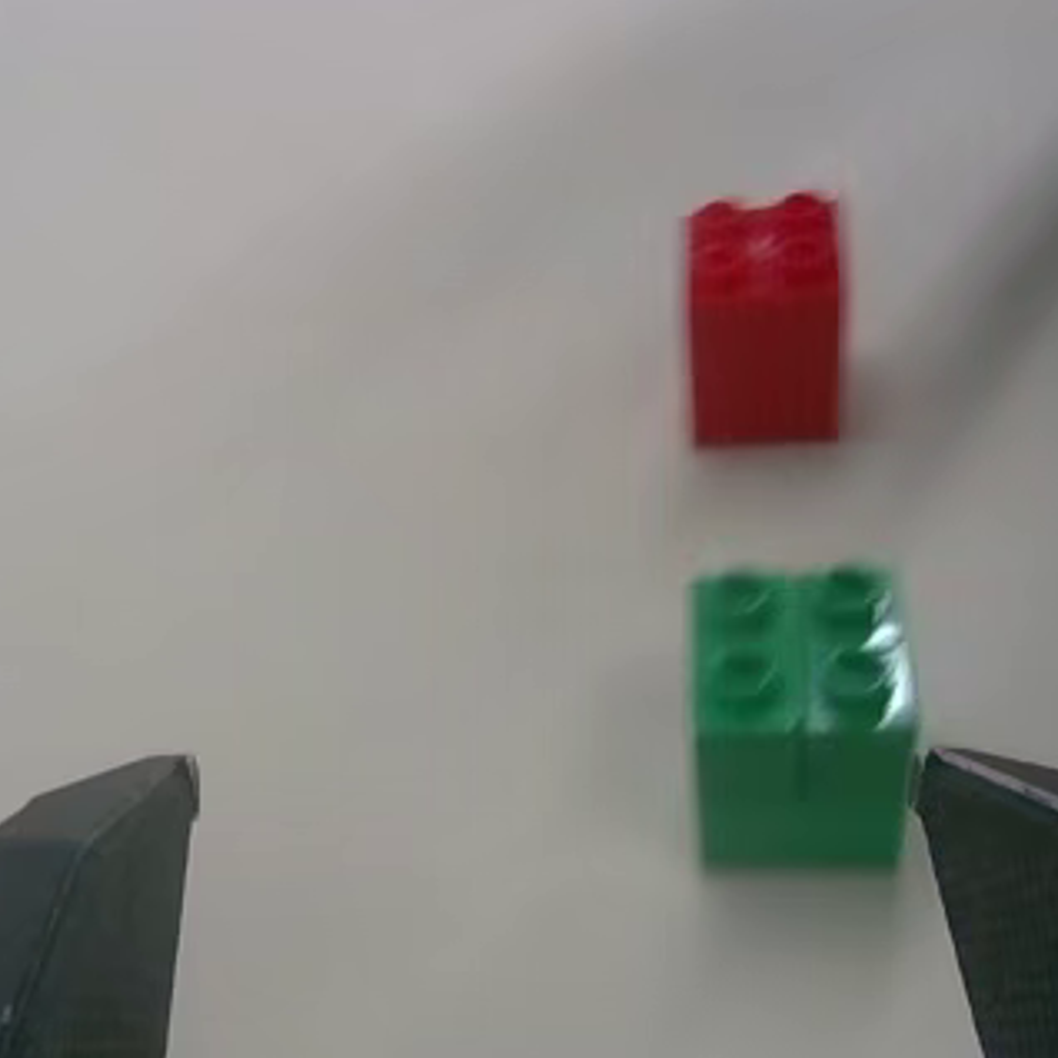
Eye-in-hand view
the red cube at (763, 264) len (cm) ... 5
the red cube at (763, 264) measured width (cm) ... 3
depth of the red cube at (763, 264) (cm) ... 26
